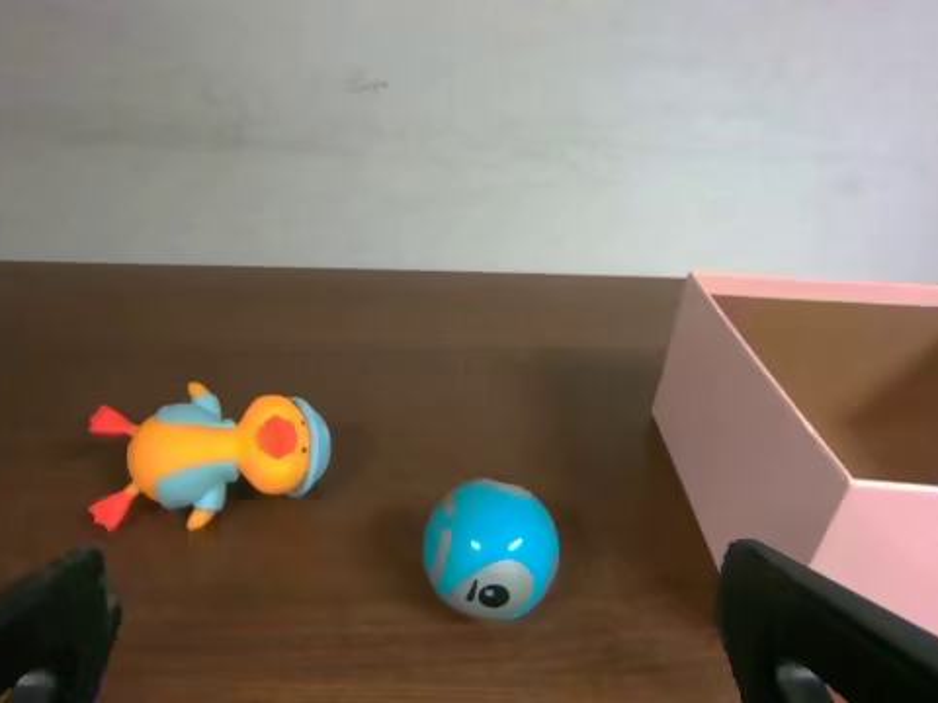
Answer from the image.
The left/right displacement of the orange-and-blue toy relative to the tool tip is 4.4 in to the left.
